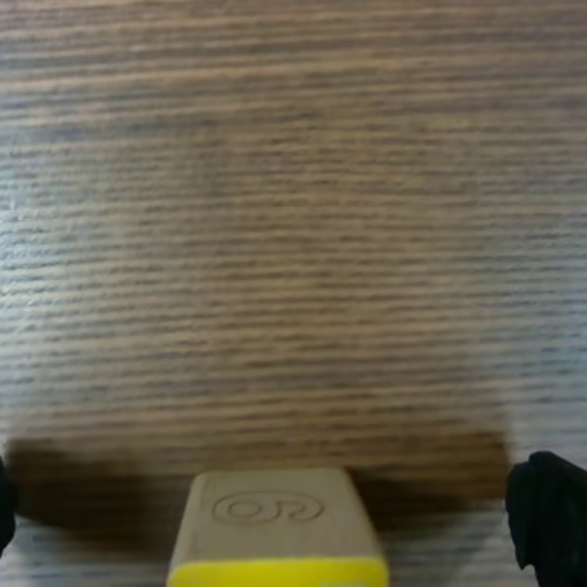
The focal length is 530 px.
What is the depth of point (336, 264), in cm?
10.0
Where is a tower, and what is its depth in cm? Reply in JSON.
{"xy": [276, 525], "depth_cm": 8.0}
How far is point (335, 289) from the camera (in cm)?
10.0
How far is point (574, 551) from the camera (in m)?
0.080
